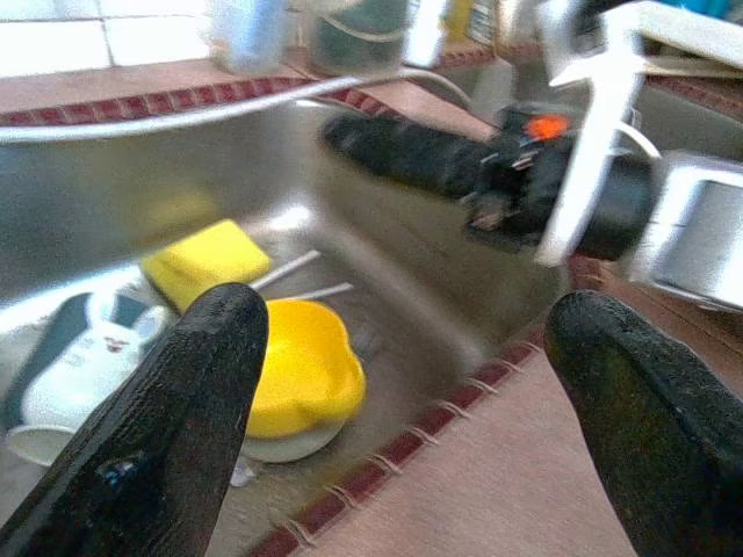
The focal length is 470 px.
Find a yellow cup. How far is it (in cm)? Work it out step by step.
Position in the image: (295, 370)
Edge pixels: (302, 432), (323, 305)
Apparent size = √((323 - 302)² + (432 - 305)²) = 129 px
True size ≈ 9.2 cm
Distance from the camera = focal length × true size / apparent size = 470 × 9.2 / 129 = 33.5 cm
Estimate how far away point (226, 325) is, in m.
0.082
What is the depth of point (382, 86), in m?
0.457
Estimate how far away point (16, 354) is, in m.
0.334
